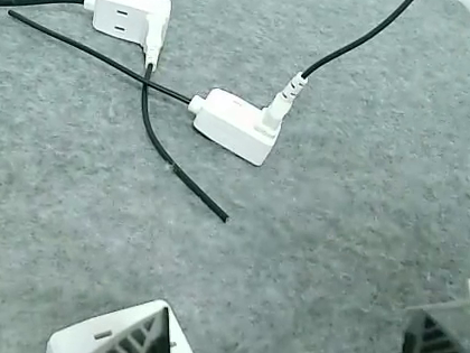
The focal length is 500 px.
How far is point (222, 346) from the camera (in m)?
0.23
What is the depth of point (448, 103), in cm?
48.2
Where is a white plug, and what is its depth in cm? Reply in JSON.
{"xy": [130, 15], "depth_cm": 34.9}
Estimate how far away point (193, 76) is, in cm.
36.6
